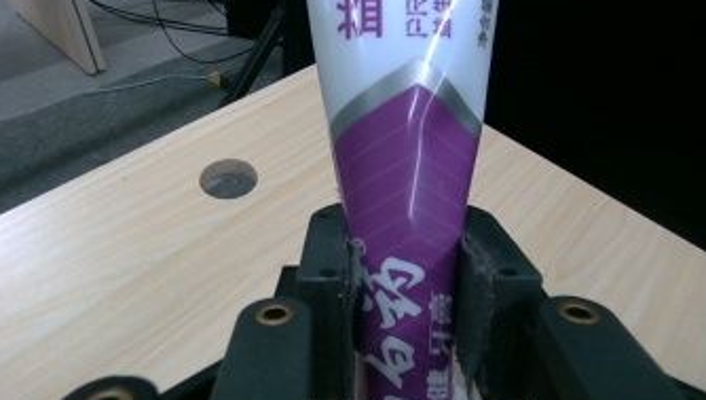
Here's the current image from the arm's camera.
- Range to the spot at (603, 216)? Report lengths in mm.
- 420mm
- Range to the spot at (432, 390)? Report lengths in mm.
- 81mm
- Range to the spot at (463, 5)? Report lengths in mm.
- 75mm
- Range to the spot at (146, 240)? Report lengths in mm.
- 352mm
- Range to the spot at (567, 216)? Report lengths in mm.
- 415mm
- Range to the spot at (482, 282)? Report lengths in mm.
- 73mm
